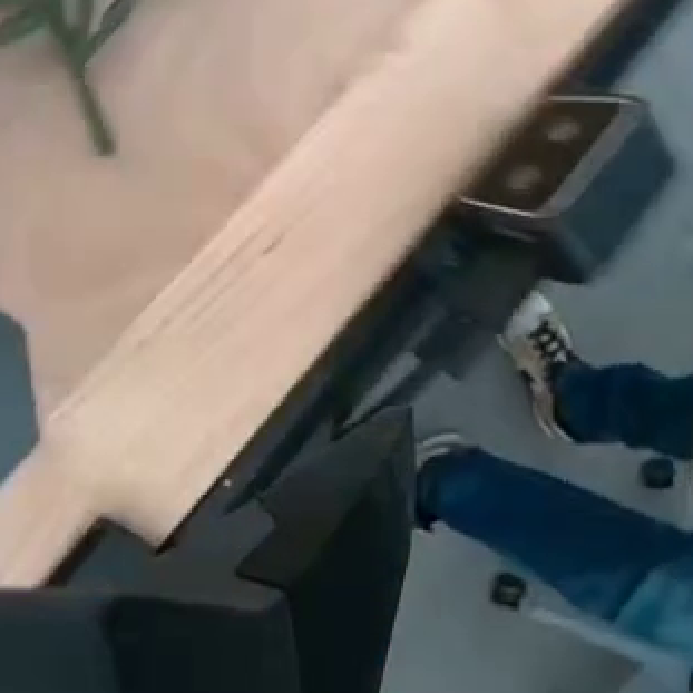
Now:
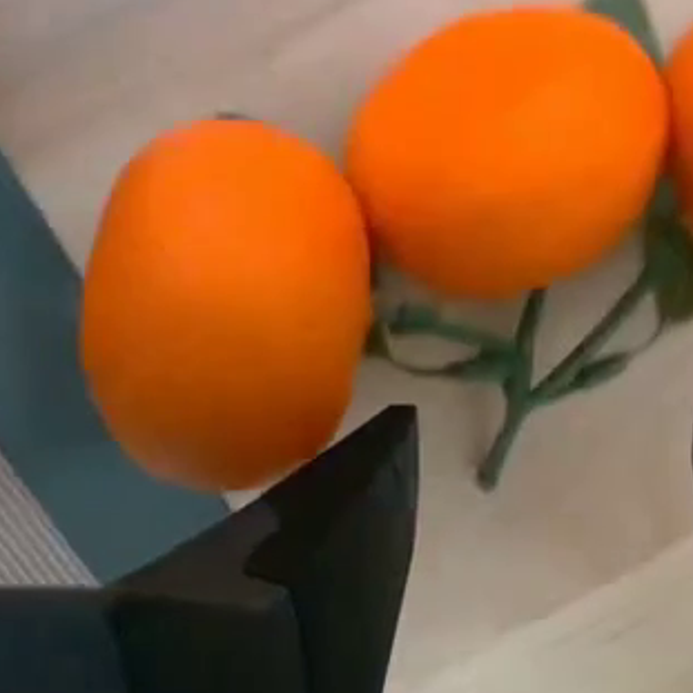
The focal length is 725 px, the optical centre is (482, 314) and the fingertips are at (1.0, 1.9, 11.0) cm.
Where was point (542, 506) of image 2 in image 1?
[161, 150]
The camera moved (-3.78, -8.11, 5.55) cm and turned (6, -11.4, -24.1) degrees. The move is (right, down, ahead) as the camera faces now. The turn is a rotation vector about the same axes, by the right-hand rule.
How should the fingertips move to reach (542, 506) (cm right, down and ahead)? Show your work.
Same point in image 1: (161, 150)
Lens distortion: small
With the camera's turn undone = (161, 150) rotated by (-6, 11.4, 24.1) degrees = (394, 155)
Parallax in y = 155 - 506 = -351 px
Pixels from centre = 155 - 314 = -159 px
Depth = (focal length × move down - pixels from centre × move ahead) / parallax = (725 × (-8.11) - (-159) × 5.55) / (-351) = (-5879.75 - (-882.45)) / (-351) = -4997.3 / (-351) = 14.2 cm
Right of the camera = (x - centre x) × depth / focal length = (542 - 482) × 14.2 / 725 = 1.2 cm
Down from the camera = (y - centre y) × depth / focal length = (506 - 314) × 14.2 / 725 = 3.8 cm
From the fingertips = (right, down, depth) - fingertips = (1.2, 3.8, 14.2) - (1.0, 1.9, 11.0) = (0.2, 1.9, 3.2) cm
Between the fingers? no
